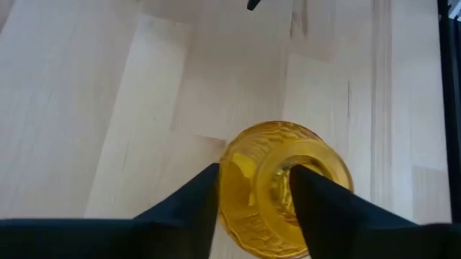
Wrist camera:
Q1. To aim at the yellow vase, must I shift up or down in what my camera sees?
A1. Up.

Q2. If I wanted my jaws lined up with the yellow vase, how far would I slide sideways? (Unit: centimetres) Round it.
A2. Right: 1 cm.

